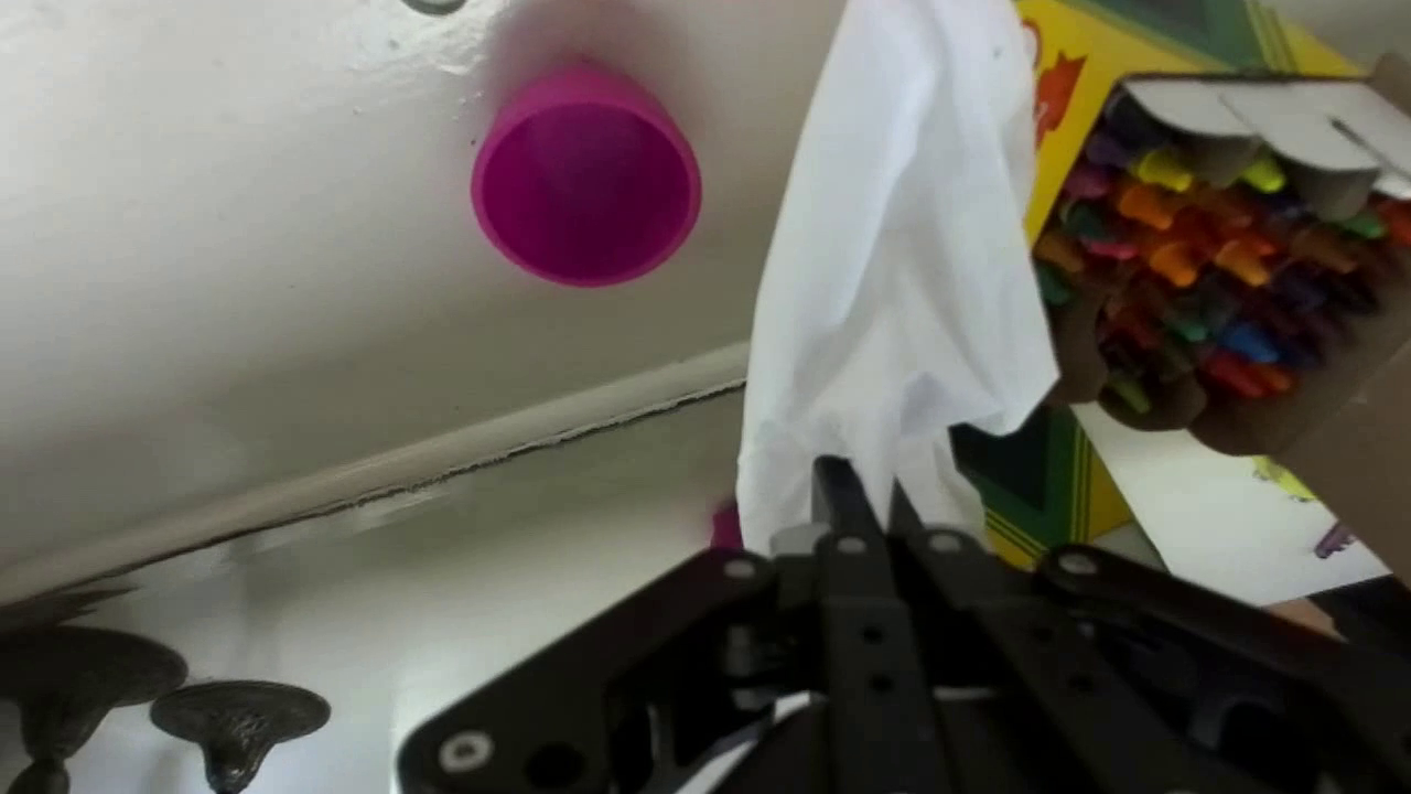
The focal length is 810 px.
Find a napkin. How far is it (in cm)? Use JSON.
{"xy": [903, 222], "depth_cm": 14.7}
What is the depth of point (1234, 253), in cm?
16.1
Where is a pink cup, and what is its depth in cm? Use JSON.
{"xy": [584, 175], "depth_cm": 23.3}
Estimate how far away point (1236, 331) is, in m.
0.173
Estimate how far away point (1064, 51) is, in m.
0.163
